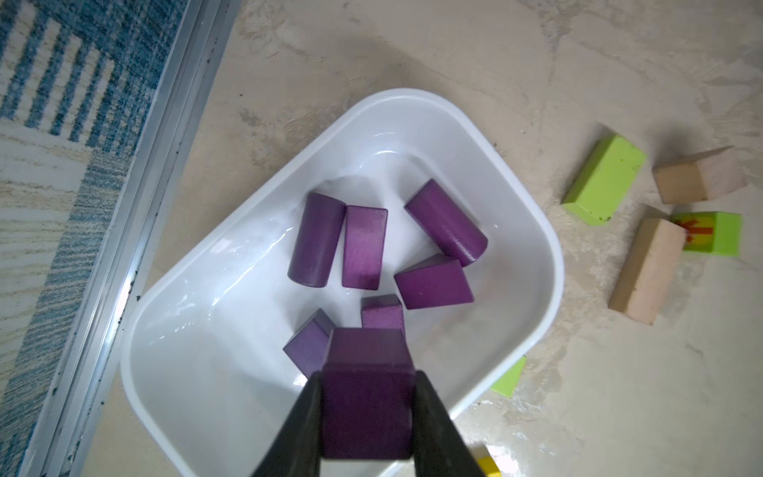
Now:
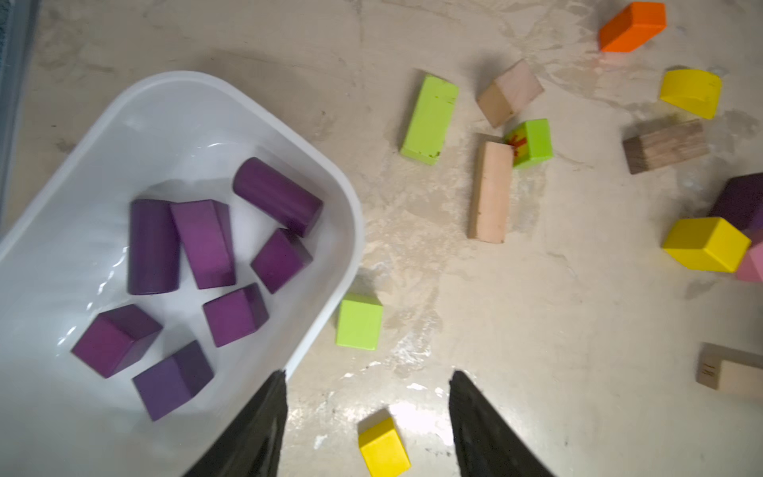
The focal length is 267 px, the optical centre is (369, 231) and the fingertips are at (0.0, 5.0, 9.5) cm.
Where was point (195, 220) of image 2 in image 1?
[365, 225]
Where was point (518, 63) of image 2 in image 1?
[726, 150]
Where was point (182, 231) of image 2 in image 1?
[348, 233]
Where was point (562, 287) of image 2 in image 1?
[692, 383]
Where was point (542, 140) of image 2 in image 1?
[730, 235]
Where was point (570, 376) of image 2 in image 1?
[676, 471]
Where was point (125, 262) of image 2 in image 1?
[288, 245]
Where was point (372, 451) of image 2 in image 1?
out of view
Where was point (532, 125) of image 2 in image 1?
[724, 218]
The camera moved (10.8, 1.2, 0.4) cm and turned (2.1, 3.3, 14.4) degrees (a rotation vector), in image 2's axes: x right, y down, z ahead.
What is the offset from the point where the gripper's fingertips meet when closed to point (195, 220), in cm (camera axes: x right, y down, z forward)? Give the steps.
In image 1: (365, 225)
Lens distortion: small
With the camera's turn undone = (365, 225) rotated by (-2.1, -3.3, -14.4) degrees = (350, 238)
Disparity in x = 350 - 195 = 155 px
Pixels from centre = 350 - 369 = -19 px
Depth = (focal length · move right - pixels from centre · move ahead) / disparity = (267 · 10.8 - (-19) · 0.4) / 155 = (2883.6 - (-7.6)) / 155 = 2891.2 / 155 = 18.7 cm
Right of the camera = (x - centre x) · depth / focal length = (195 - 369) · 18.7 / 267 = -12.2 cm
Down from the camera = (y - centre y) · depth / focal length = (220 - 231) · 18.7 / 267 = -0.8 cm
From the fingertips = (right, down, depth) - fingertips = (-12.2, -0.8, 18.7) - (0.0, 5.0, 9.5) = (-12.2, -5.8, 9.2) cm
Between the fingers? no
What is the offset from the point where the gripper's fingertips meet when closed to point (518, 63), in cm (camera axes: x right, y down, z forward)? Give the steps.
In image 1: (726, 150)
Lens distortion: small
With the camera's turn undone = (726, 150) rotated by (-2.1, -3.3, -14.4) degrees = (655, 89)
Disparity in x = 655 - 518 = 137 px
Pixels from centre = 655 - 369 = 286 px
Depth = (focal length · move right - pixels from centre · move ahead) / disparity = (267 · 10.8 - 286 · 0.4) / 137 = (2883.6 - 114.4) / 137 = 2769.2 / 137 = 20.2 cm
Right of the camera ≈ 11.4 cm
Down from the camera ≈ -11.9 cm
From the fingertips = (right, down, depth) - fingertips = (11.4, -11.9, 20.2) - (0.0, 5.0, 9.5) = (11.4, -16.9, 10.7) cm
Between the fingers? no
